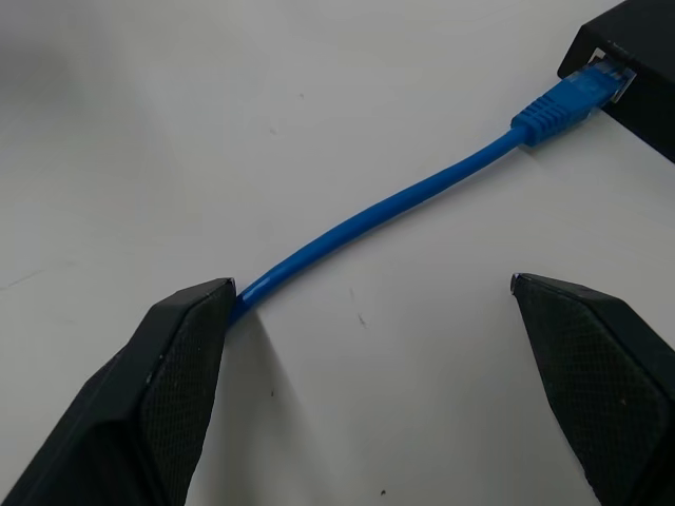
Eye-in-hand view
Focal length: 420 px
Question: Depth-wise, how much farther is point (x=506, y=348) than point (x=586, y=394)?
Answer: ~2.4 cm

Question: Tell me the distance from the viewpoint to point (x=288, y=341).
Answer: ~10.0 cm

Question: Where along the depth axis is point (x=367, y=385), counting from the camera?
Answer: ~9.5 cm

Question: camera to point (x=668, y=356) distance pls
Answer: ~6.2 cm

